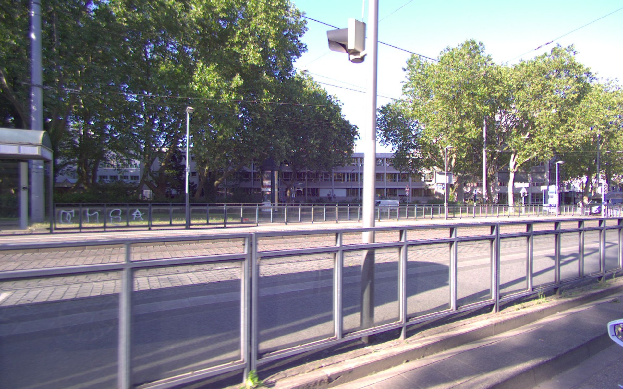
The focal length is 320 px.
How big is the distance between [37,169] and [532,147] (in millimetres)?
48048

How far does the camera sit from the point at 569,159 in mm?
52522

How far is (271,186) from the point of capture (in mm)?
27583

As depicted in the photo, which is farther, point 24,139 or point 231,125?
point 231,125

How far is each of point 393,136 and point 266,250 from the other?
40.0 m

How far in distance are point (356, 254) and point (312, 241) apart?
2.37 m

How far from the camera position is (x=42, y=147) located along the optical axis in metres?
9.82

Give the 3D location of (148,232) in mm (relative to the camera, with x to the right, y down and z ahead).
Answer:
(-5067, 1053, 9801)

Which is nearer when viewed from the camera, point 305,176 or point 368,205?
point 368,205

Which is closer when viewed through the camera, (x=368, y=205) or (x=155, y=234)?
(x=368, y=205)

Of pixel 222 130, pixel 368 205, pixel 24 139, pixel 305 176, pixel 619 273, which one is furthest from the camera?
pixel 305 176

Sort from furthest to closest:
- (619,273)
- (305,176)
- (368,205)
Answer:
(305,176) → (619,273) → (368,205)

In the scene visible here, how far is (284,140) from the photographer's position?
26.8 meters

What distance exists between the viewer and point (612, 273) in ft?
17.4

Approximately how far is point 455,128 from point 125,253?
3905 cm

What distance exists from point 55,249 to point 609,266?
12.1 meters

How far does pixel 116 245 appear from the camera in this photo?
30.2ft

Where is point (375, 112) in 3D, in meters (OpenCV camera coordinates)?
(0.55, -0.72, 2.85)

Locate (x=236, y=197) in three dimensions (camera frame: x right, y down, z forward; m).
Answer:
(-7.78, 0.09, 31.95)

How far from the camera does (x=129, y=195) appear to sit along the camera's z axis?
25707 mm

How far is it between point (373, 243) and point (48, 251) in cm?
909

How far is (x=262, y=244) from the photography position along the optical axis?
9836mm

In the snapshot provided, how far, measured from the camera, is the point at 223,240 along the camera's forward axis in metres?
10.6
